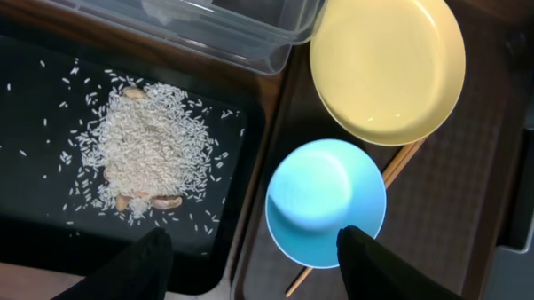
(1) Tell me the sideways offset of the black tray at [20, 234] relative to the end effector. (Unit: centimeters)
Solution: Left: 21.2 cm
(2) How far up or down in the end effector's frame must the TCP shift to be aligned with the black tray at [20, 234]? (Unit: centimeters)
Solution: Down: 12.0 cm
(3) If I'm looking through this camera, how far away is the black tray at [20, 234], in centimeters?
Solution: Approx. 26.1 cm
